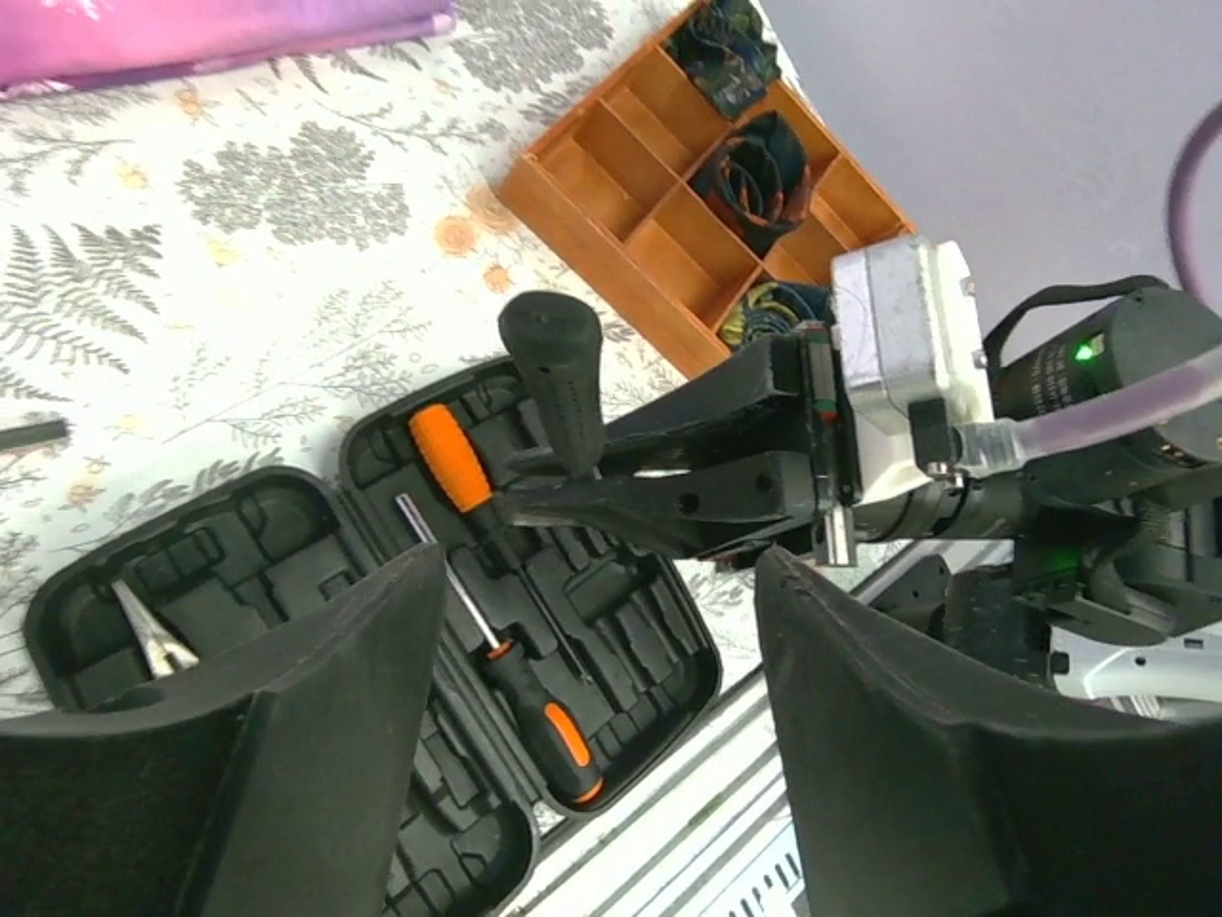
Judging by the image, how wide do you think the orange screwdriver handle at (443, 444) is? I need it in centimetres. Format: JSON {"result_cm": 2.7}
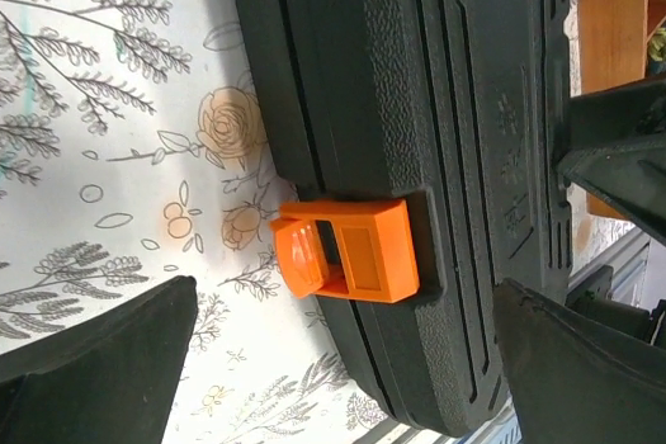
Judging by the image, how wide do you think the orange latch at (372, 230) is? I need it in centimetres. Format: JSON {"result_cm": 4.8}
